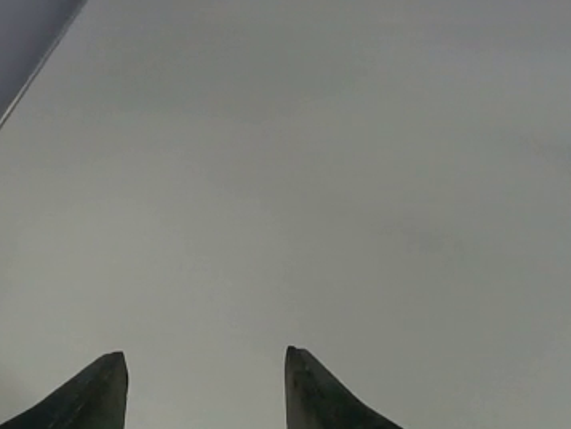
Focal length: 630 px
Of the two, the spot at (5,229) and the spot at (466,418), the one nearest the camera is the spot at (466,418).
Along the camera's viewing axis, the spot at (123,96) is 0.550 meters out.
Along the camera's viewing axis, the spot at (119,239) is 0.463 meters out.
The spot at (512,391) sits 0.301 meters from the camera.
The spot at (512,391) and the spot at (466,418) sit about 0.025 meters from each other.
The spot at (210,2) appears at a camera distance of 0.564 meters.
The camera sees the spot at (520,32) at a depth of 0.408 meters.
